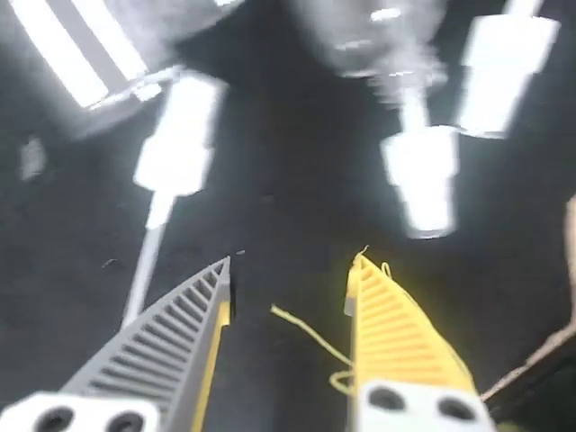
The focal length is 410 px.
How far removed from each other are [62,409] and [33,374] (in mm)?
168

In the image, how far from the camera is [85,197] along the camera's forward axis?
0.599ft

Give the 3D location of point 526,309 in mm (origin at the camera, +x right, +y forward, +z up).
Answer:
(114, 188, -45)

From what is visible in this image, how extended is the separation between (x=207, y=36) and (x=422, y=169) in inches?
4.10

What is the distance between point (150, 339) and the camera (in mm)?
95

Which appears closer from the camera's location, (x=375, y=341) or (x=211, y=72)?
(x=375, y=341)

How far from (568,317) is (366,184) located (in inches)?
4.46

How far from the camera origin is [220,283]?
118mm

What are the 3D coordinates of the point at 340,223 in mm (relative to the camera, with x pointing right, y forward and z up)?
(28, 182, -6)

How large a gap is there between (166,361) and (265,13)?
13.3 cm

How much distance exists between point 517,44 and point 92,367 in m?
0.18

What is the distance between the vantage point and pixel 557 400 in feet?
0.65

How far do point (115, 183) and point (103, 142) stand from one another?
1.8 centimetres

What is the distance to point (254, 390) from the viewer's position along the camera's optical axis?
203 mm

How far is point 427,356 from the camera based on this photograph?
0.09 m

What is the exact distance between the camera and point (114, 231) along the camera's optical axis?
7.32 inches

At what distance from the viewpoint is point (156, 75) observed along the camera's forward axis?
0.553 ft

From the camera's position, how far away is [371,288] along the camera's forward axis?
0.12m

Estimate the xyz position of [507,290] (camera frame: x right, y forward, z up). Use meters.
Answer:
(0.104, 0.187, -0.036)

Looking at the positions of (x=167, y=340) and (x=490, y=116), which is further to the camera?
(x=490, y=116)

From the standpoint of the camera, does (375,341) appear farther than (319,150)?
No
